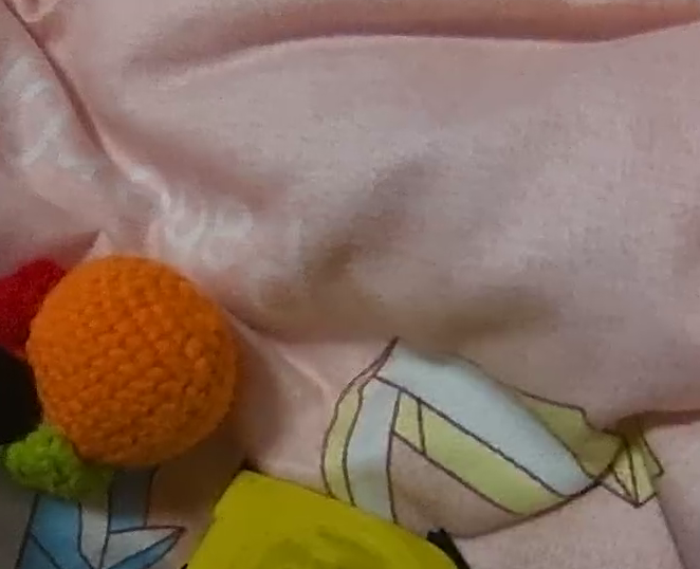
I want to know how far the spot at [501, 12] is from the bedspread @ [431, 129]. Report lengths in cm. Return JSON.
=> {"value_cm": 3.2}
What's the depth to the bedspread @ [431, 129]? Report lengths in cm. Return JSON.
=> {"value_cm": 14.0}
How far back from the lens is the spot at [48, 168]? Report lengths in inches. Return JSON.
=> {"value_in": 6.8}
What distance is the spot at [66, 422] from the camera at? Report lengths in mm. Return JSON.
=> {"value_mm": 134}
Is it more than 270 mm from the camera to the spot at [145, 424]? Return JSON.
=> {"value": false}
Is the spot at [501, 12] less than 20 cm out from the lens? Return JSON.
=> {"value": true}
